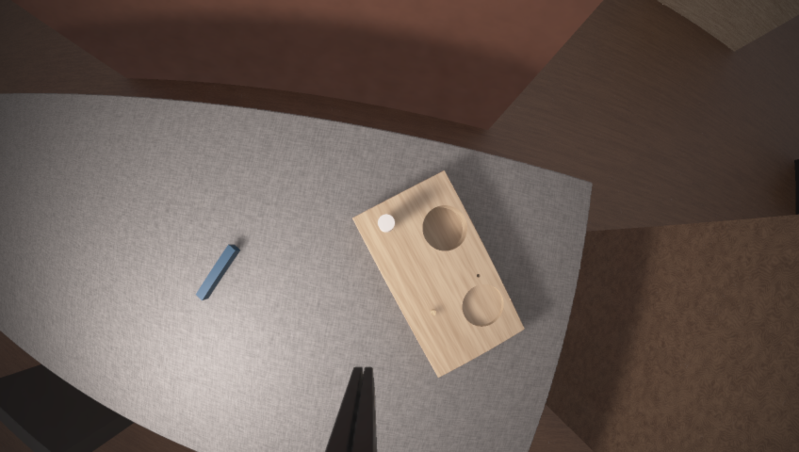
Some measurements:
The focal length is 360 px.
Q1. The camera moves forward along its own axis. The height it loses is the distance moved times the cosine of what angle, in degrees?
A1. 3

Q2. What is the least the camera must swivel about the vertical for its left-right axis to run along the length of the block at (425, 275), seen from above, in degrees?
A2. 62

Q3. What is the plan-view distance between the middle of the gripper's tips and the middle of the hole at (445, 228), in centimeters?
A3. 9.9

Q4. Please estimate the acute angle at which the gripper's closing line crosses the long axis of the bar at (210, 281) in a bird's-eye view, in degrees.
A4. 51

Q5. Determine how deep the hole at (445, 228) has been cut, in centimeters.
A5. 2.8

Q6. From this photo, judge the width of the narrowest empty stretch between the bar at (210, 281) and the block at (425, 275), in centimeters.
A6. 15.8

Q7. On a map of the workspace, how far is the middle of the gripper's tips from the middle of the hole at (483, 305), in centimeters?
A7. 12.4

